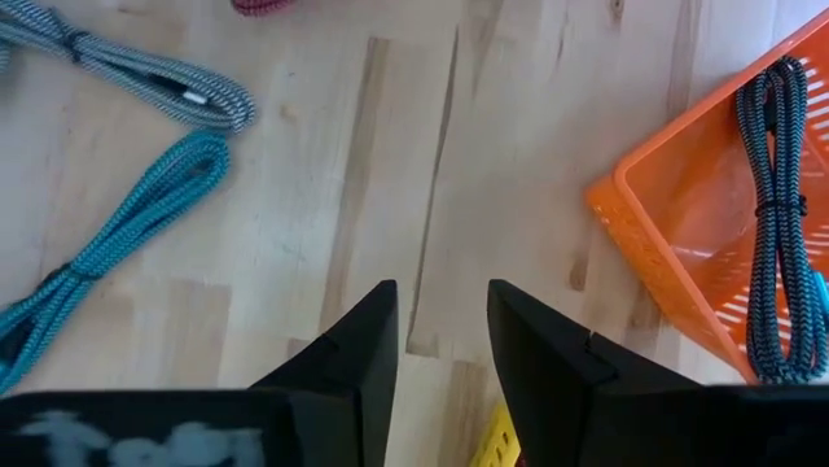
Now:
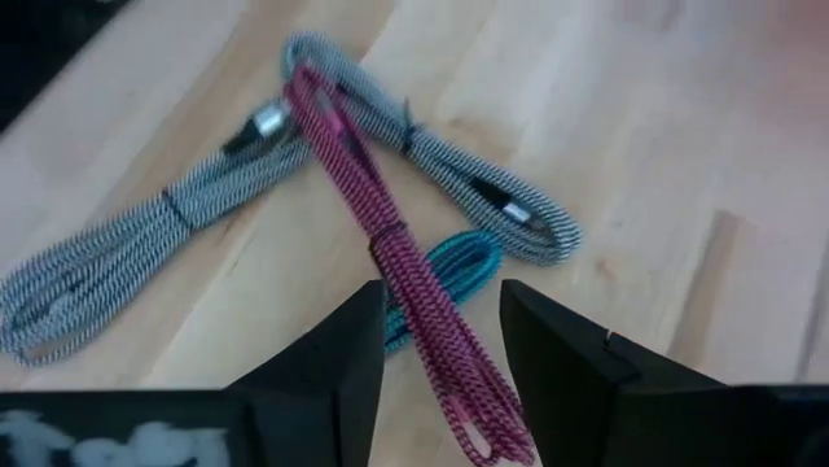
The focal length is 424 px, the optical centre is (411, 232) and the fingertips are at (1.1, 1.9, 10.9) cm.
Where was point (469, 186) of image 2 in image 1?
[148, 84]
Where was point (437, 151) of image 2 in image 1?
[107, 55]
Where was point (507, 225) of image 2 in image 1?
[190, 110]
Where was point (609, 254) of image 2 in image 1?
[288, 101]
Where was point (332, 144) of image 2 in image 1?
out of view
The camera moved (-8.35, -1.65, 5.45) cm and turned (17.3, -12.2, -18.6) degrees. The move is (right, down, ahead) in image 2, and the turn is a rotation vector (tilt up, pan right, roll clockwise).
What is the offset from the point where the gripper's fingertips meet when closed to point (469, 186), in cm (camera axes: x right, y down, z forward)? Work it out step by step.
Same point in image 1: (148, 84)
Lens distortion: small
Corrected for the turn = (148, 84) rotated by (-17.3, 12.2, 18.6) degrees = (304, 173)
Parallax in x = 304 - 469 = -165 px
Pixels from centre = 304 - 411 = -107 px
Depth = (focal length * move right - pixels from centre * move ahead) / parallax = (424 * (-8.35) - (-107) * 5.45) / (-165) = (-3540.4 - (-583.15)) / (-165) = -2957.25 / (-165) = 17.9 cm
Right of the camera = (x - centre x) * depth / focal length = (469 - 411) * 17.9 / 424 = 2.4 cm
Down from the camera = (y - centre y) * depth / focal length = (186 - 232) * 17.9 / 424 = -1.9 cm
Offset = (right, down, depth) - fingertips = (2.4, -1.9, 17.9) - (1.1, 1.9, 10.9) = (1.3, -3.8, 7.0) cm
If I closed now, would that point be between the fingertips? no
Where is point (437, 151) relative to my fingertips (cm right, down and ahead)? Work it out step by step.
Same point in image 1: (107, 55)
Lens distortion: small
Corrected for the turn = (107, 55) rotated by (-17.3, 12.2, 18.6) degrees = (284, 144)
Parallax in x = 284 - 437 = -153 px
Pixels from centre = 284 - 411 = -127 px
Depth = (focal length * move right - pixels from centre * move ahead) / parallax = (424 * (-8.35) - (-127) * 5.45) / (-153) = (-3540.4 - (-692.15)) / (-153) = -2848.25 / (-153) = 18.6 cm
Right of the camera = (x - centre x) * depth / focal length = (437 - 411) * 18.6 / 424 = 1.1 cm
Down from the camera = (y - centre y) * depth / focal length = (151 - 232) * 18.6 / 424 = -3.6 cm
Offset = (right, down, depth) - fingertips = (1.1, -3.6, 18.6) - (1.1, 1.9, 10.9) = (0.0, -5.5, 7.7) cm
If I closed now, would that point be between the fingertips? no
